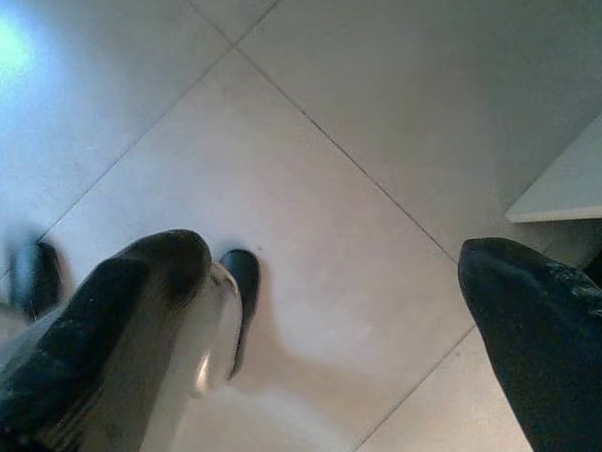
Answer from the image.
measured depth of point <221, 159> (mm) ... 632
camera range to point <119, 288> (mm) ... 67
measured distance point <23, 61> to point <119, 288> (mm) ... 725
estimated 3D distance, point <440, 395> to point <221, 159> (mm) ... 502
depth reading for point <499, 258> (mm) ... 83
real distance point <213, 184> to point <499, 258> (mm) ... 582
